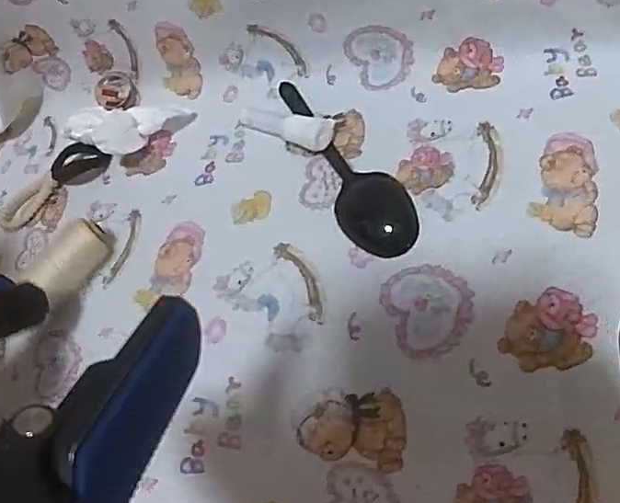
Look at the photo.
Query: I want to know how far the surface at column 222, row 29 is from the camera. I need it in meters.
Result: About 0.266 m.
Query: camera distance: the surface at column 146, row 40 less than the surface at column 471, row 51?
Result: No.
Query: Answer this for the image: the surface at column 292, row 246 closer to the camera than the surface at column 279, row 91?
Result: Yes.
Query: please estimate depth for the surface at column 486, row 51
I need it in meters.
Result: About 0.238 m.
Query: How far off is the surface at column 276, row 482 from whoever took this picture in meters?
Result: About 0.182 m.
